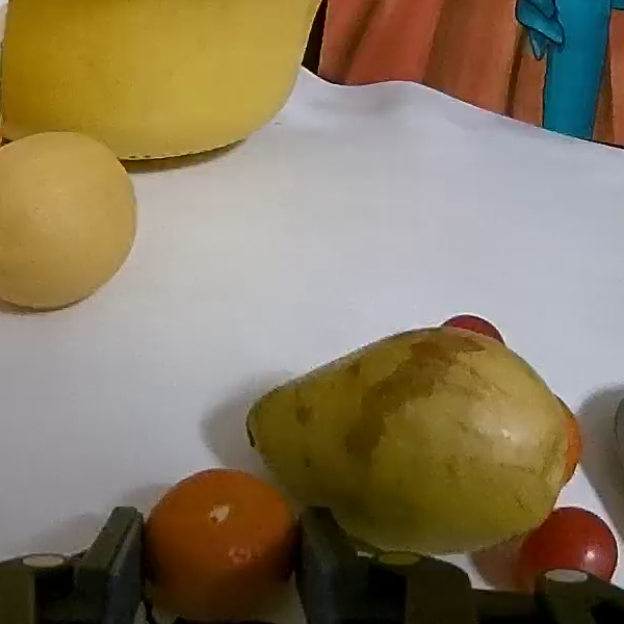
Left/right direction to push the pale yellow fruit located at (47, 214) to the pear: right.
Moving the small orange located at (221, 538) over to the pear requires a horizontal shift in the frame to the right.
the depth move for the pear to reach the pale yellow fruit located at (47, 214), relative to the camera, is farther
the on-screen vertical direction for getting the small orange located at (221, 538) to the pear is up
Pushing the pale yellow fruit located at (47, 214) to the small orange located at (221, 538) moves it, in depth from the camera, closer
